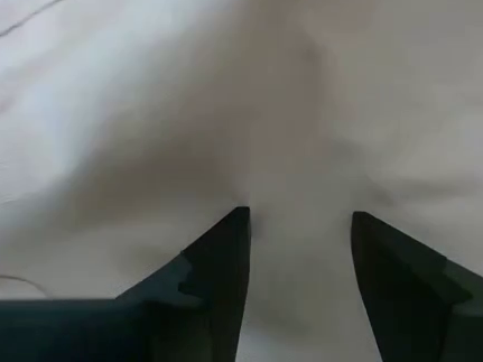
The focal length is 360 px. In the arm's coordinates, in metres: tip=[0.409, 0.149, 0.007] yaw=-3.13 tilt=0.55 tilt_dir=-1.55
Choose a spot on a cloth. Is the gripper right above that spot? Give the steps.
Cloth: pixel (159, 91)
Where the gripper would land: (301, 223)
Offset right in the picture ≈ -0.046 m
Offset up in the picture ≈ 0.042 m
Picture right, in the arm's axes = (cos(yaw), sin(yaw)) = (cos(-3.13), sin(-3.13)) = (-1.000, -0.012)
Picture up, in the arm's axes = (-sin(yaw), cos(yaw)) = (0.012, -1.000)
Move = offset right × picture right + offset up × picture up = -0.046 × (-1.000, -0.012) + 0.042 × (0.012, -1.000) = (0.047, -0.041) m
New position = tip + move = (0.409, 0.149) + (0.047, -0.041) = (0.456, 0.108) m
Distance to move = √(0.047² + (-0.041)²) = 0.062 m
Lined up (within 0.02 m)? 0.062 ≥ 0.02, so no
